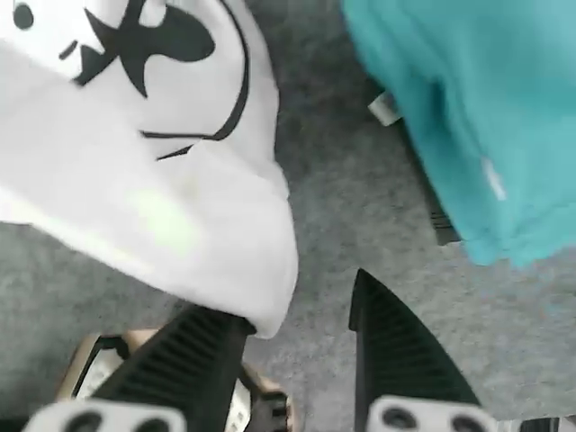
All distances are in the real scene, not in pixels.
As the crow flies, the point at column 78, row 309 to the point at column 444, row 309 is 224 millimetres.
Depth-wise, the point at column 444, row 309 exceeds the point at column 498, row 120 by 109 millimetres.
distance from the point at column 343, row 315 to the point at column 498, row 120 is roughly 151 millimetres
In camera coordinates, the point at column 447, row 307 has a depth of 262 millimetres.
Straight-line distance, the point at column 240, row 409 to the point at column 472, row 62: 227 millimetres.
